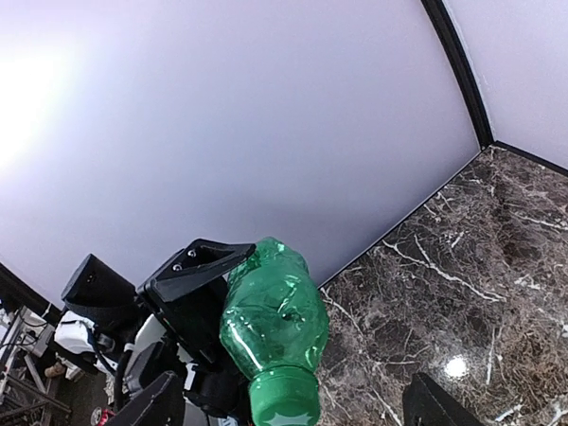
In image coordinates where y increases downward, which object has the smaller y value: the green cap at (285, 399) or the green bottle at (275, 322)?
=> the green bottle
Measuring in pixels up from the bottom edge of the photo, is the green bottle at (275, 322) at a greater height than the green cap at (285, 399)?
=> yes
